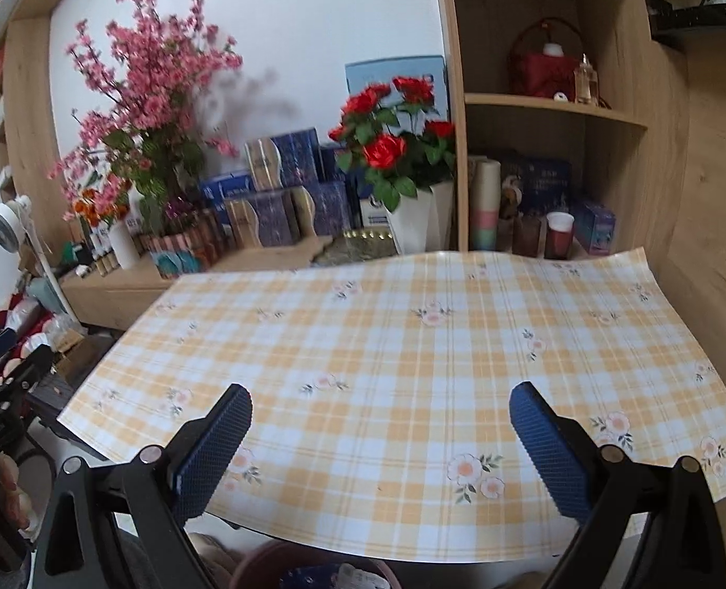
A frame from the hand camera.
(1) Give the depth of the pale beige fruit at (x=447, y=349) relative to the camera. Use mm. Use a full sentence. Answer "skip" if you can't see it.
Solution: skip
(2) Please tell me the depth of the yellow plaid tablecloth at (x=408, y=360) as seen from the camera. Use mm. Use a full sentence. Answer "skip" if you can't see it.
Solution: The distance from the camera to the yellow plaid tablecloth at (x=408, y=360) is 459 millimetres.
